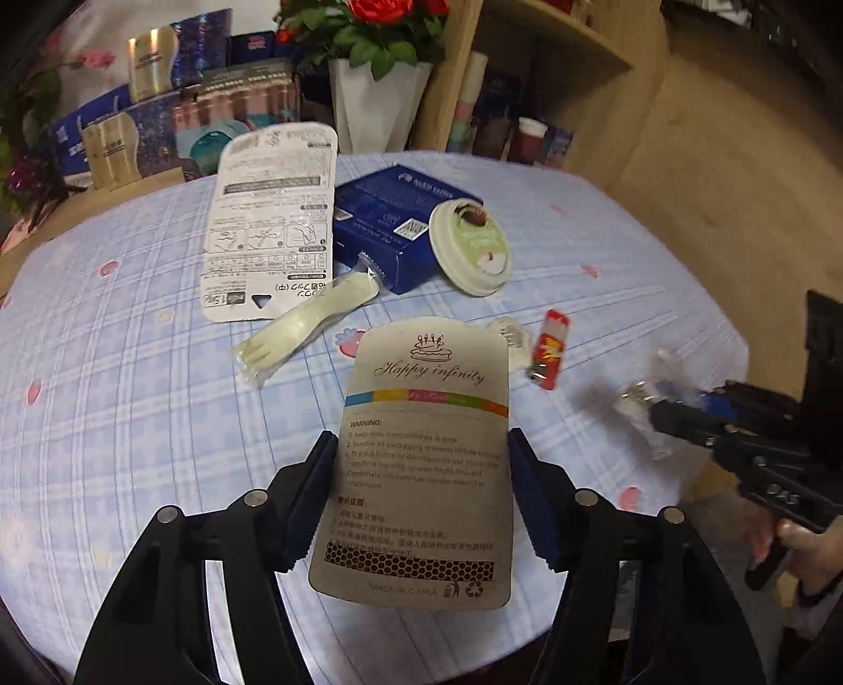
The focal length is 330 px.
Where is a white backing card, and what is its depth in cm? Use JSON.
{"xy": [274, 222], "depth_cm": 22.1}
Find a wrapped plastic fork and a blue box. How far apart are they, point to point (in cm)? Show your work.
Wrapped plastic fork: pixel (311, 322), depth ≈ 20.4 cm
Blue box: pixel (390, 227), depth ≈ 25.2 cm
Difference in the image plane ≈ 9.5 cm
Depth difference = 25.2 - 20.4 = 4.8 cm
Straight-line distance = √(difference in the image plane² + depth difference²) = √(9.5² + 4.8²) = 10.6 cm
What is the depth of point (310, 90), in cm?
48.4
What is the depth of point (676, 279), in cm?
42.3
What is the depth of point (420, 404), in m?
0.11
